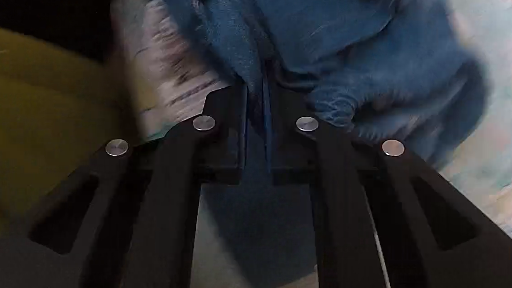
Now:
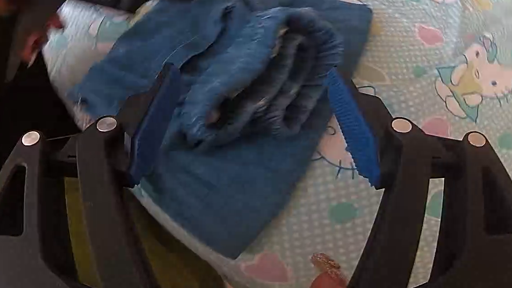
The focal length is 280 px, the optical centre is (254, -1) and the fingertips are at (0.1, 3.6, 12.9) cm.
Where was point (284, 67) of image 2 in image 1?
[445, 99]
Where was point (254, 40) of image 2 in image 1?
[432, 57]
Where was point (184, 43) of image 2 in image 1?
[354, 16]
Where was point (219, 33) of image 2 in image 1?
[386, 24]
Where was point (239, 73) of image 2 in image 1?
[405, 82]
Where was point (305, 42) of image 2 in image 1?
[465, 85]
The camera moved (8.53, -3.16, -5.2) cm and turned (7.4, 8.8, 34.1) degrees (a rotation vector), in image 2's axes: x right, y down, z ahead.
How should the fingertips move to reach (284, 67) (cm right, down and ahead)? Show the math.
In image 1: (445, 99)
Lens distortion: too large to triangulate
Depth by eye ≈ 18.5 cm
Right of the camera = (x - centre x) * depth / focal length = (284 - 254) * 18.5 / 280 = 2.0 cm
Down from the camera = (y - centre y) * depth / focal length = (67 - (-1)) * 18.5 / 280 = 4.5 cm
Offset = (right, down, depth) - fingertips = (2.0, 4.5, 18.5) - (0.1, 3.6, 12.9) = (1.9, 0.9, 5.6) cm
Would the fingertips close on that exact spot? no
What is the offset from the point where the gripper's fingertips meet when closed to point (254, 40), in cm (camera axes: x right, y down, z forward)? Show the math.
In image 1: (432, 57)
Lens distortion: too large to triangulate
Depth by eye ≈ 18.3 cm
Right of the camera = (x - centre x) * depth / focal length = (254 - 254) * 18.3 / 280 = 0.0 cm
Down from the camera = (y - centre y) * depth / focal length = (40 - (-1)) * 18.3 / 280 = 2.7 cm
Offset = (right, down, depth) - fingertips = (0.0, 2.7, 18.3) - (0.1, 3.6, 12.9) = (-0.1, -0.9, 5.4) cm
Would the fingertips close on that exact spot? no
